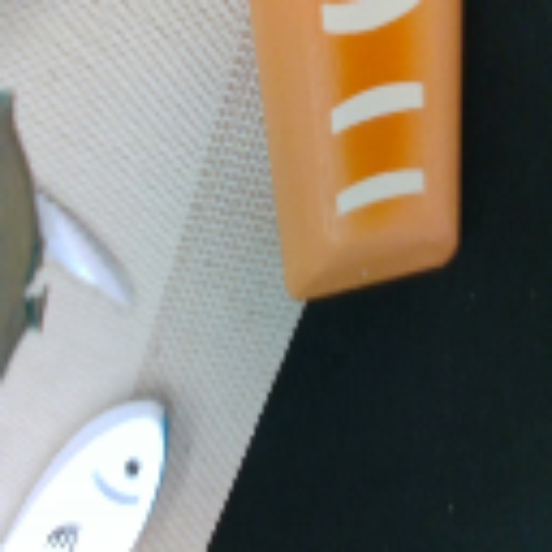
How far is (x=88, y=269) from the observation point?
0.164 meters

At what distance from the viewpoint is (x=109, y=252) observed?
0.530ft

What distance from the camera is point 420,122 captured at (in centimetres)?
11.0

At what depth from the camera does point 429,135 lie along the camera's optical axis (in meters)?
0.111

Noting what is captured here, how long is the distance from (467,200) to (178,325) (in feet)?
0.302

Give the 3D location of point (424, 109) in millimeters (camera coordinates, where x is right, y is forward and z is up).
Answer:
(31, 109, 27)

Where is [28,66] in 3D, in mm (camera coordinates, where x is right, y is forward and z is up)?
(-66, 141, 43)

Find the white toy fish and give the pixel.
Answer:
[92, 489]

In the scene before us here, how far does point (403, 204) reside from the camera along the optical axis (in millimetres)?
116

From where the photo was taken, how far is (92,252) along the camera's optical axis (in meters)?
0.162

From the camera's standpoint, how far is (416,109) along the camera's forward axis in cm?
10.9

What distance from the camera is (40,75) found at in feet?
0.467
